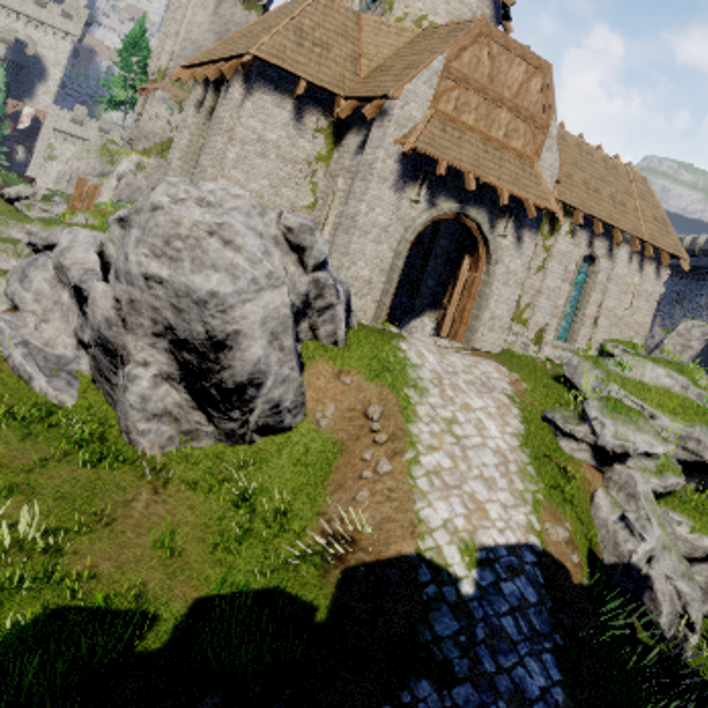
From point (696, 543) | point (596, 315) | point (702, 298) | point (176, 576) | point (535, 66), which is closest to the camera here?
point (176, 576)

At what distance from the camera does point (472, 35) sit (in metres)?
16.7

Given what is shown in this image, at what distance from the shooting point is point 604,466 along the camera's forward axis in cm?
1540

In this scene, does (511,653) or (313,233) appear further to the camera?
(313,233)

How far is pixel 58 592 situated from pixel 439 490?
6022 mm

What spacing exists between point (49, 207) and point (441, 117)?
37836 mm

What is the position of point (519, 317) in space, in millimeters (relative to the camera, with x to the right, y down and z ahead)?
(6453, -1504, 24859)

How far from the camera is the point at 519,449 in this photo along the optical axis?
14.3 metres

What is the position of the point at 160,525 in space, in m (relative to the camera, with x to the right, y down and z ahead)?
(-3.26, 2.81, 12.58)

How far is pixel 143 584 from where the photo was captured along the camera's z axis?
11.2 m

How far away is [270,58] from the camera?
16938mm

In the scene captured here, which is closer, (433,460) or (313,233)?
(433,460)

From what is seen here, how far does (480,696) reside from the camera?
9270 millimetres

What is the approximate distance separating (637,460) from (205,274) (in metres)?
10.7

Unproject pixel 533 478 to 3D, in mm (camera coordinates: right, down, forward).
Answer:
(3732, 2457, 13666)

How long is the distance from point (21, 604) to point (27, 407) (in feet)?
17.6

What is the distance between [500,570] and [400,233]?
942 cm

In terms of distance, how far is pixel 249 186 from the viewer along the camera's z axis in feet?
60.2

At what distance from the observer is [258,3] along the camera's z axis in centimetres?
5574

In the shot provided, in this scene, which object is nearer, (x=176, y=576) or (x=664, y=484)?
(x=176, y=576)

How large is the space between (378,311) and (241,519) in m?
6.96

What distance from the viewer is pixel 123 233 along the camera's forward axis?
47.3 feet

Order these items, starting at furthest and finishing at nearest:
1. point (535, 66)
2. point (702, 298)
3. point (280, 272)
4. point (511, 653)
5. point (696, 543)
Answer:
point (702, 298) > point (535, 66) > point (696, 543) > point (280, 272) > point (511, 653)
